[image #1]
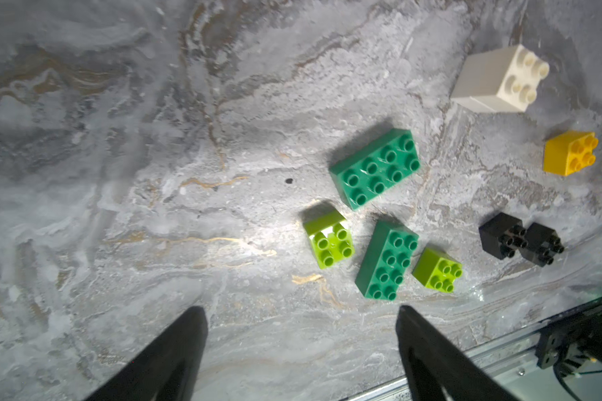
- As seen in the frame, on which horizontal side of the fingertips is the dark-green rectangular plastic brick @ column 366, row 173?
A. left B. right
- B
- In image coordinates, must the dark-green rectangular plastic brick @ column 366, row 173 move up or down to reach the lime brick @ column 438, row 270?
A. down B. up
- A
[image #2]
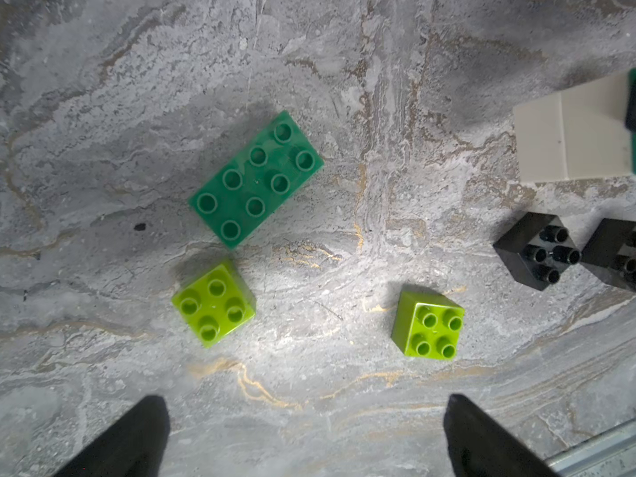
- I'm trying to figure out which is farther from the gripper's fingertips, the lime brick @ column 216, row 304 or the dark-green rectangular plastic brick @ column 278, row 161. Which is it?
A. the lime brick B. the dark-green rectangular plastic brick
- B
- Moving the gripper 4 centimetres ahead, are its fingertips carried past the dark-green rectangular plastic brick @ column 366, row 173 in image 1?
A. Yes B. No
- B
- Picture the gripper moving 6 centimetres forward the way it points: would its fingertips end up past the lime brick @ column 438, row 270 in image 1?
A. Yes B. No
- B
